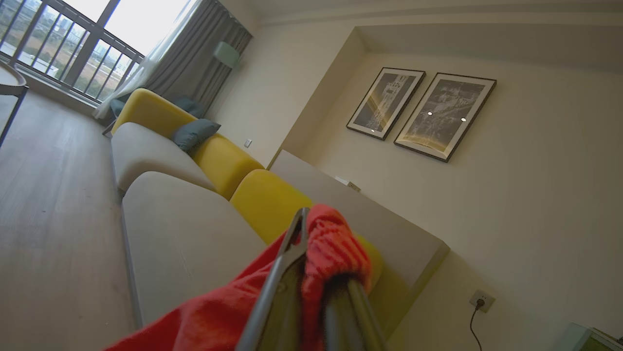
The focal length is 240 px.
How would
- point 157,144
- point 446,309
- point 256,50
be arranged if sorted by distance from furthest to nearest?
point 256,50, point 157,144, point 446,309

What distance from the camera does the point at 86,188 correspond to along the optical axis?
137.8 centimetres

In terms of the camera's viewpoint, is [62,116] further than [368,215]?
Yes

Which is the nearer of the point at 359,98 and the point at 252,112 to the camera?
the point at 359,98

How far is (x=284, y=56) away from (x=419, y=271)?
2.339m

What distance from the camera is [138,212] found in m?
1.049

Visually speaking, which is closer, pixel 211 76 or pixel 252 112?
pixel 252 112

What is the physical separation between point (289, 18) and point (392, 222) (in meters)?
2.526

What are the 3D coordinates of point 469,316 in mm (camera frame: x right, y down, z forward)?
(737, 659, 1100)

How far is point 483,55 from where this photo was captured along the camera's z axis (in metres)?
1.511

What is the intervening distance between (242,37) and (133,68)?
1352 millimetres

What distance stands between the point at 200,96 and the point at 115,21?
1113 millimetres

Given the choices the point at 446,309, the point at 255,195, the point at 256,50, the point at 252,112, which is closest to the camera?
the point at 446,309

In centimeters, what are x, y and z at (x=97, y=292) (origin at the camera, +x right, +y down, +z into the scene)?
(-78.8, 43.4, 85.3)

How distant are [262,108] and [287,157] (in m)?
0.774

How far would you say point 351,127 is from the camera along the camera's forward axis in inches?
78.47

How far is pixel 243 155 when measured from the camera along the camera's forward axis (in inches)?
71.78

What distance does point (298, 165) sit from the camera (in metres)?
1.798

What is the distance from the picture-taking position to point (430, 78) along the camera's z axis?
1.715m

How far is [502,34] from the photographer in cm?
131.2

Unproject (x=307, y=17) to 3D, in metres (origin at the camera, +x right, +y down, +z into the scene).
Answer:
(-0.044, -1.600, 2.439)

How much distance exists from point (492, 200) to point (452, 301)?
0.549 m

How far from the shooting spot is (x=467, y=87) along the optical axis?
152.5cm
